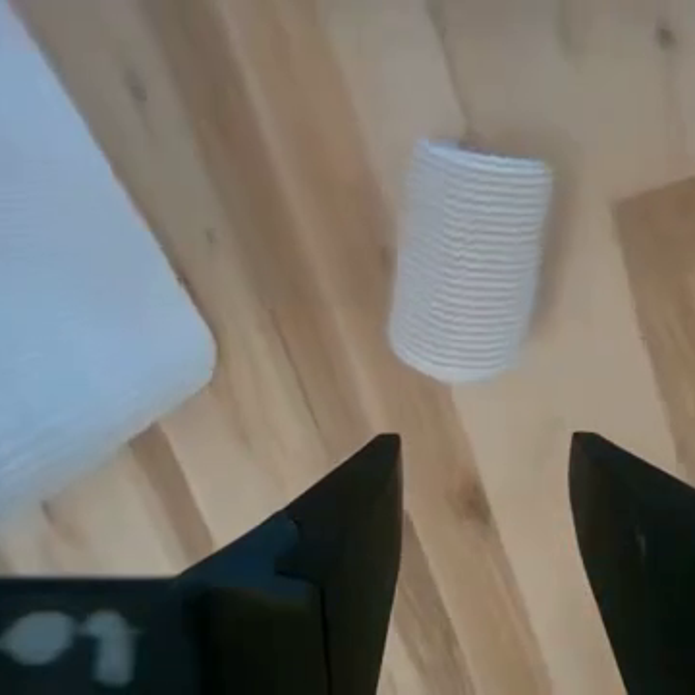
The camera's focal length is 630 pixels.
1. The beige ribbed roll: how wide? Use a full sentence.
For the beige ribbed roll, the width is 5.3 centimetres.
